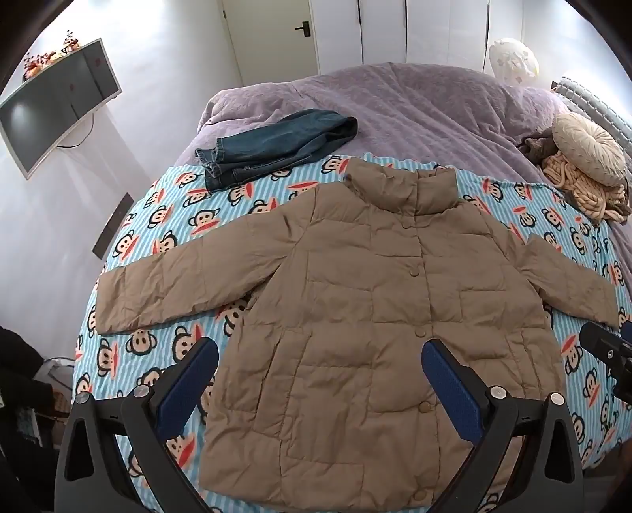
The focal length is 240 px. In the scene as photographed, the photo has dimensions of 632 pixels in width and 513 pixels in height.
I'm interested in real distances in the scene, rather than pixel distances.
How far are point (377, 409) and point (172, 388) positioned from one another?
24.9 centimetres

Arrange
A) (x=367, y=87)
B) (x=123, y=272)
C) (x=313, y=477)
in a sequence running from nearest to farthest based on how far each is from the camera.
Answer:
1. (x=313, y=477)
2. (x=123, y=272)
3. (x=367, y=87)

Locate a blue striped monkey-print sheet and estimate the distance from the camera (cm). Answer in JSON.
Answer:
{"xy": [173, 220], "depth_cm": 48.5}

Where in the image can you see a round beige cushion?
(589, 150)

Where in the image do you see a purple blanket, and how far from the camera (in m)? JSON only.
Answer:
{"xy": [414, 106], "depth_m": 0.733}

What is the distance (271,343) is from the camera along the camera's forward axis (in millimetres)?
312

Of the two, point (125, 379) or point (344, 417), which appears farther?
point (125, 379)

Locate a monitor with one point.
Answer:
[55,106]

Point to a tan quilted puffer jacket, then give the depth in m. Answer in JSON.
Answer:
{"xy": [355, 308], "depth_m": 0.329}

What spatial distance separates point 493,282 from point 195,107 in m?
2.218

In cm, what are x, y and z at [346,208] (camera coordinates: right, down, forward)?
(5.1, -10.7, 42.1)

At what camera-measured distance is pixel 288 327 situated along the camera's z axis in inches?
12.77

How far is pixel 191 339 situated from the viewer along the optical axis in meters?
0.352

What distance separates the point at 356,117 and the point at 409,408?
0.807 m

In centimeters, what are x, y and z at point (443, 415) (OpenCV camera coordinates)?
(15.5, 18.1, 22.9)

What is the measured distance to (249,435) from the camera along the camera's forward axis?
24.3 centimetres

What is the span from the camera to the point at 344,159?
56.4 centimetres

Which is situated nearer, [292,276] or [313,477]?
[313,477]

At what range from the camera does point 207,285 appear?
14.59 inches

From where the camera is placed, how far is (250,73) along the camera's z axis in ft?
6.501

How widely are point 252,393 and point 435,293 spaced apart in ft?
0.957

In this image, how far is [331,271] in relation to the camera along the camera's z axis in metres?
0.366
